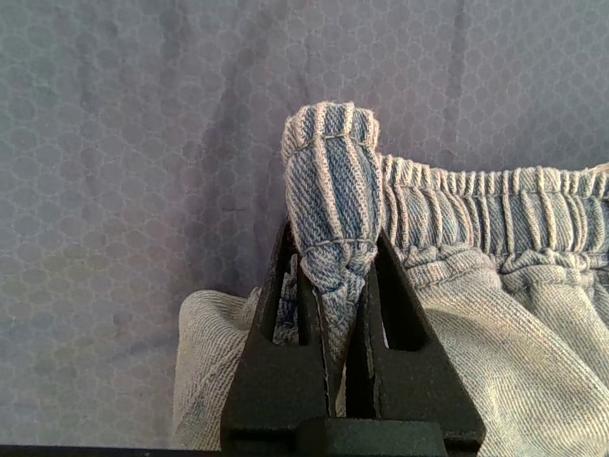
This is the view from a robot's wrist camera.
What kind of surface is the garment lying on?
A grey-blue fabric with a honeycomb-like pattern
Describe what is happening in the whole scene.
A black gripper is pinching part of the gathered waistband of a faded denim garment, so that a fold of it sticks up between the jaws. The rest of the garment lies spread out on a grey-blue patterned fabric.
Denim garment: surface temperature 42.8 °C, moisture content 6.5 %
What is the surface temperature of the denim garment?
The denim garment's surface temperature is 42.8 °C.
Say how far the elastic waistband near x=521, y=203 is from the spot at x=154, y=206. Use millimeters.
148
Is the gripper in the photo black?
Yes, it is black.
Guess how far the elastic waistband near x=521, y=203 is from the lens. Use millimeters.
173
